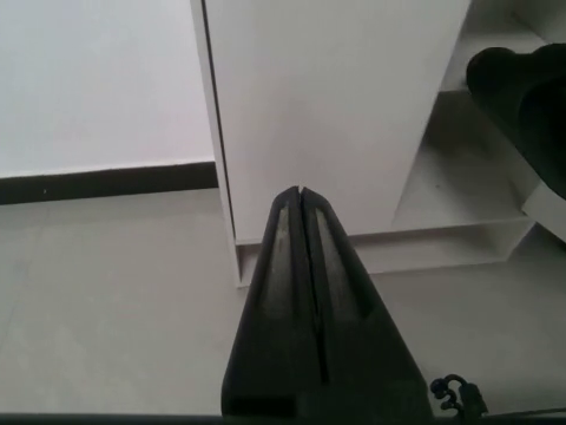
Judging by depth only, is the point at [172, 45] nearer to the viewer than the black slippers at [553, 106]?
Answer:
nope
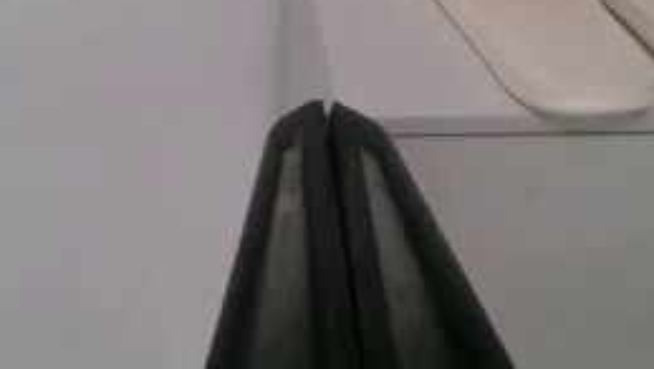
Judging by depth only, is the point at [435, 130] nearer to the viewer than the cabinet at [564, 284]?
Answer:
yep
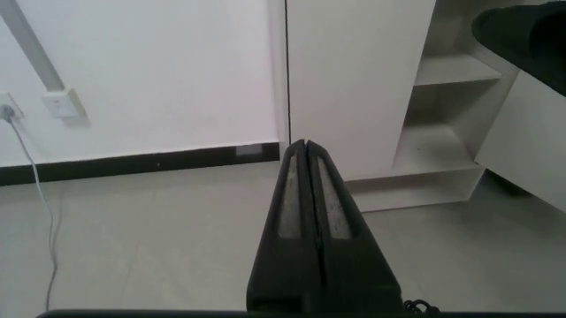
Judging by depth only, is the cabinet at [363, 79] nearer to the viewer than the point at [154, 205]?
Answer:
yep
